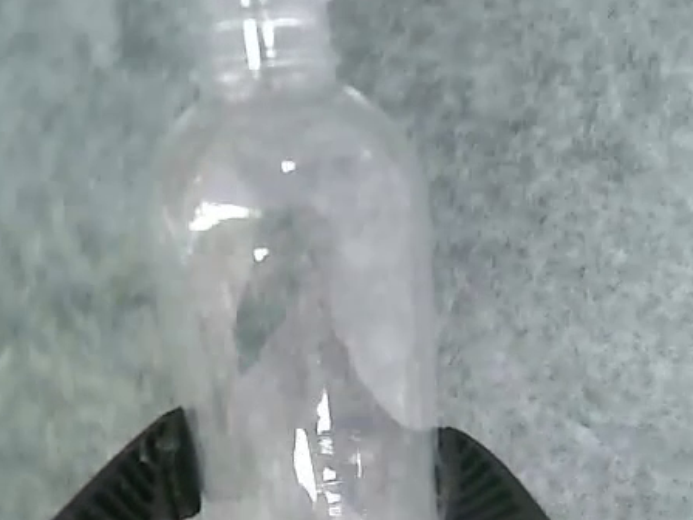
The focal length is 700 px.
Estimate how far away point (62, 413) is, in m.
0.164
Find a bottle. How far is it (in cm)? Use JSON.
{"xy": [291, 243], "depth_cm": 14.6}
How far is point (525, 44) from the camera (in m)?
0.171
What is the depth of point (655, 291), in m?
0.187
